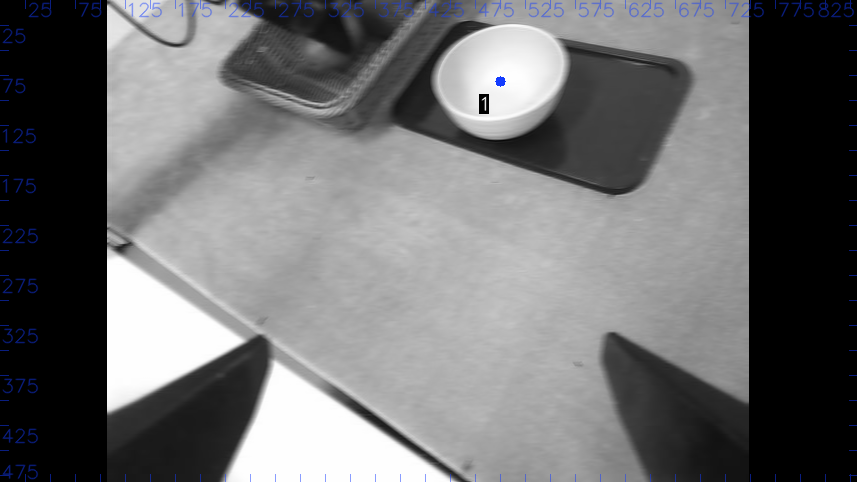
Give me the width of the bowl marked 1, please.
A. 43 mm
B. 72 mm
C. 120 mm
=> C.
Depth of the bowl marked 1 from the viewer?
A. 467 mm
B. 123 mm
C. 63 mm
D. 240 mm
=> A.
